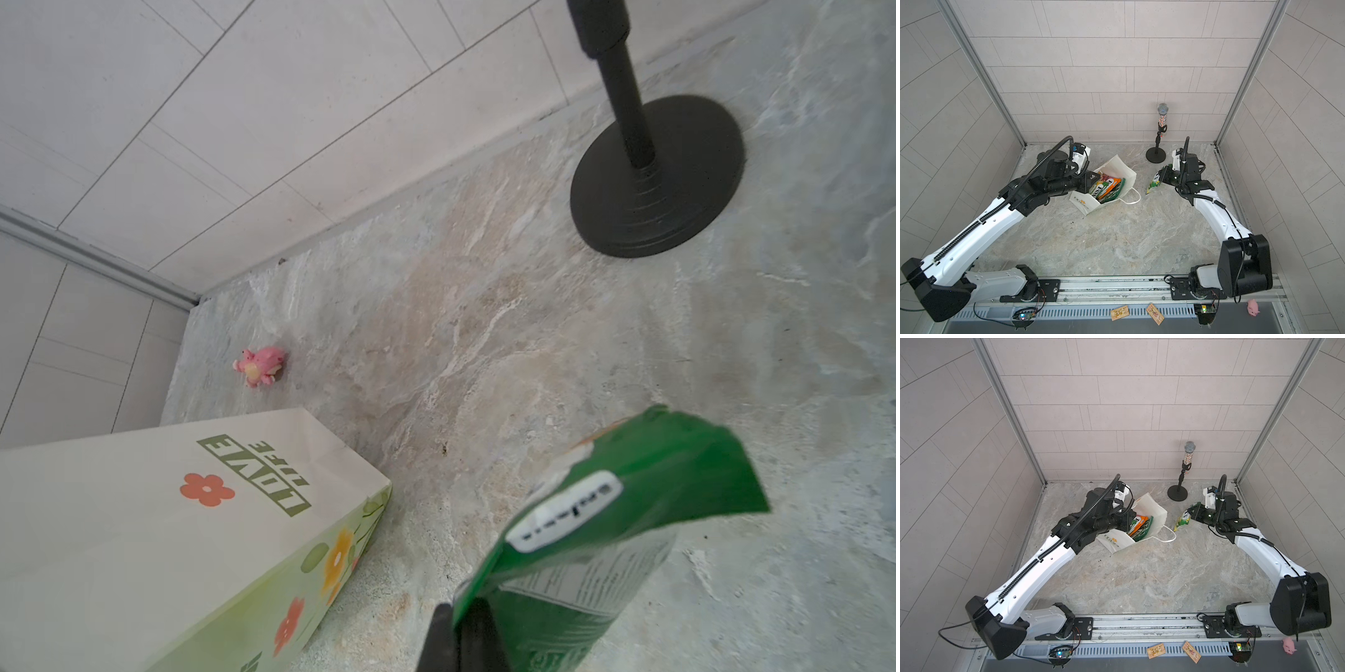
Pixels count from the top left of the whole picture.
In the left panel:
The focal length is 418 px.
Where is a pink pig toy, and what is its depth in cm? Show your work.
Location: (261, 366)
Endpoints: (236, 370), (285, 363)
Size in the image = sqrt((285 - 236)**2 + (370 - 363)**2) = 49 px
Physical size ~ 6.2 cm
Depth = focal length * physical size / size in the image = 418 * 6.2 / 49 = 52.9 cm
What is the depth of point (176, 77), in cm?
39.2
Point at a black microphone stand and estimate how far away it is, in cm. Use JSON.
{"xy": [656, 198], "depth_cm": 28.7}
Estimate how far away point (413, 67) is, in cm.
36.1
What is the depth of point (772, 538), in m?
0.21
